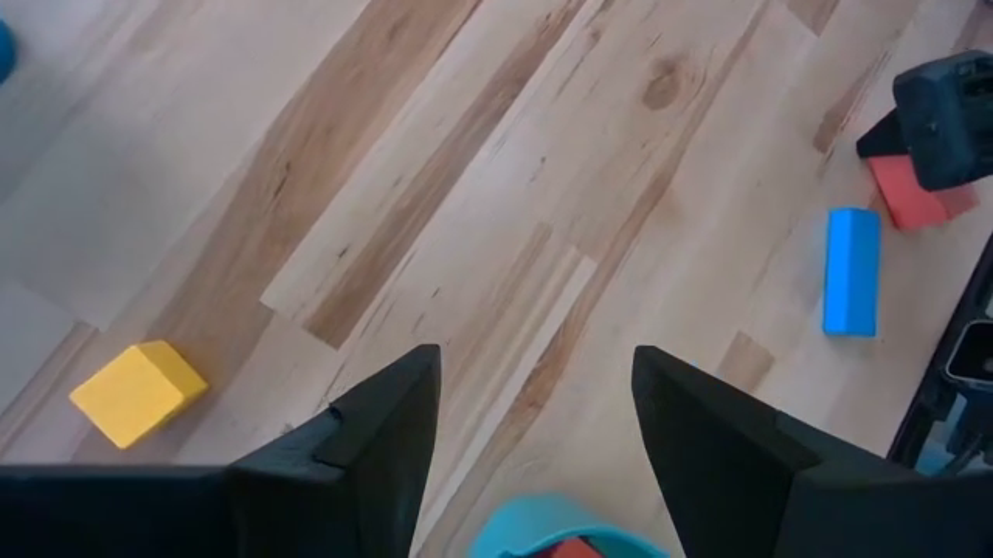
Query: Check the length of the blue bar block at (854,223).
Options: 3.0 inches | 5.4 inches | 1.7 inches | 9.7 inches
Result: 3.0 inches
